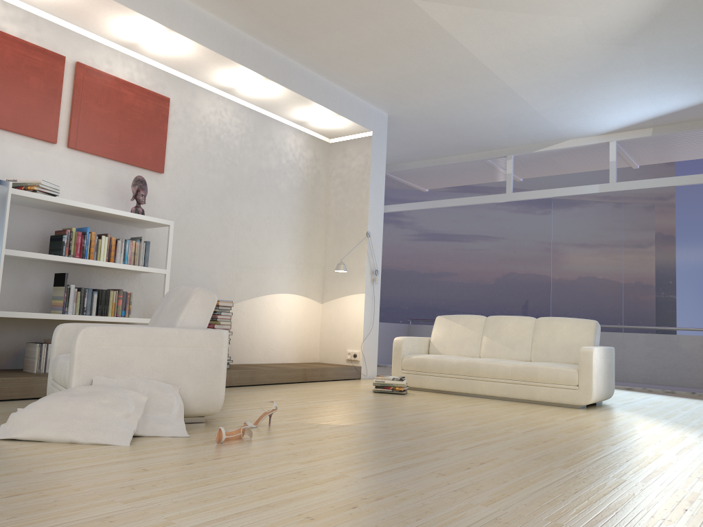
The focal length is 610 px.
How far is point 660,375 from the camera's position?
26.3ft

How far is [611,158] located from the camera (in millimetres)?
8679

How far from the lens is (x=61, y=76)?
5.36 metres

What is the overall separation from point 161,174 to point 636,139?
6.53m

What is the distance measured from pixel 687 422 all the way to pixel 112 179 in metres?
5.49

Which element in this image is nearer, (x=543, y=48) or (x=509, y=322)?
(x=543, y=48)

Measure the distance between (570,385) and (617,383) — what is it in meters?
3.19

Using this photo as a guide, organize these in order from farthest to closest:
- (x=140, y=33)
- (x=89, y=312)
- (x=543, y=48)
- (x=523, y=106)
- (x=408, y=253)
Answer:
(x=408, y=253)
(x=523, y=106)
(x=543, y=48)
(x=140, y=33)
(x=89, y=312)

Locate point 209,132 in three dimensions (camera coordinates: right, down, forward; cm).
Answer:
(-157, -145, 673)

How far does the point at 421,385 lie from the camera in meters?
6.52

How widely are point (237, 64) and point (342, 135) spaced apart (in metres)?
2.36

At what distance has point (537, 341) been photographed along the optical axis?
6427 millimetres

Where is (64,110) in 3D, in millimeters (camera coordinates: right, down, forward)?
(-2554, -1364, 5411)

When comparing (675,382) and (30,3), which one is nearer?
(30,3)

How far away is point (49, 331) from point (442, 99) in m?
5.23

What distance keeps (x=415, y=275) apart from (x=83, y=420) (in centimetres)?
1164

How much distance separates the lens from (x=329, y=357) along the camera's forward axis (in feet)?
26.3

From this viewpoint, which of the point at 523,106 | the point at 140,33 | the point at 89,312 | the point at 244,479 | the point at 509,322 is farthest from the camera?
the point at 523,106

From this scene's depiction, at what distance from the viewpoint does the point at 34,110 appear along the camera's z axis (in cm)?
516

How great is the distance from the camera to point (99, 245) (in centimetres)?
523

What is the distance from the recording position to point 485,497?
235 cm

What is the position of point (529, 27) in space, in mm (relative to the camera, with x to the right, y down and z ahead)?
(1706, -2265, 5831)
